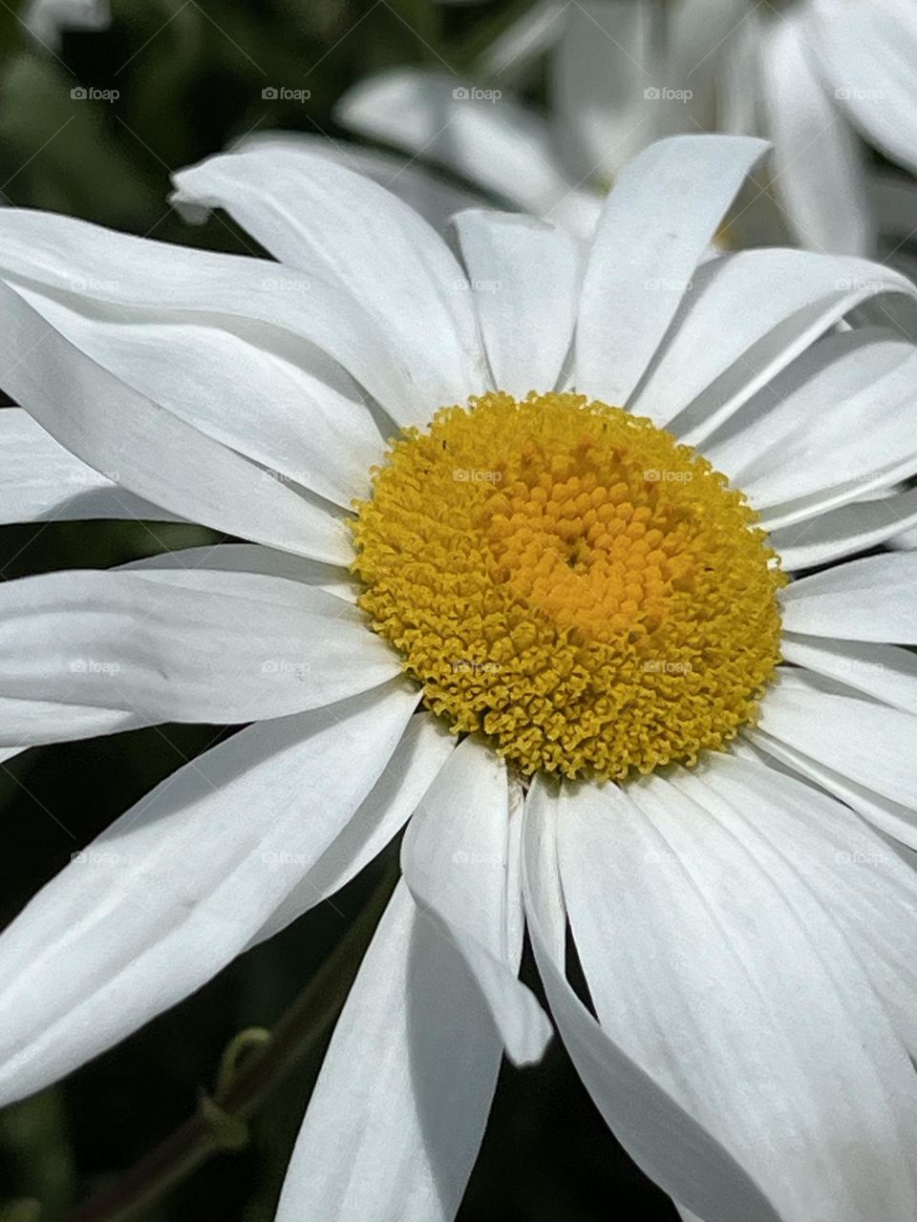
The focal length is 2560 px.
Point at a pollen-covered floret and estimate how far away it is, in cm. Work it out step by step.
Position in the image: (570, 583)
Edges: (375, 470), (760, 693)
Apparent span = sqrt((760 - 375)^2 + (693 - 470)^2) = 445 px
Physical span ≈ 2.3 cm
Distance from the camera = focal length * physical span / apparent span = 2560 * 2.3 / 445 = 13.2 cm
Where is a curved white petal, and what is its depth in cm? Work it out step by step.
Position in the image: (235, 395)
Edges: (22, 288), (378, 461)
Apparent span = sqrt((378 - 22)^2 + (461 - 288)^2) = 396 px
Physical span ≈ 2.1 cm
Distance from the camera = focal length * physical span / apparent span = 2560 * 2.1 / 396 = 13.6 cm
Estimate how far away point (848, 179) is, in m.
0.171
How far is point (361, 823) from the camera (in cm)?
12.6
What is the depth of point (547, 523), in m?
0.134
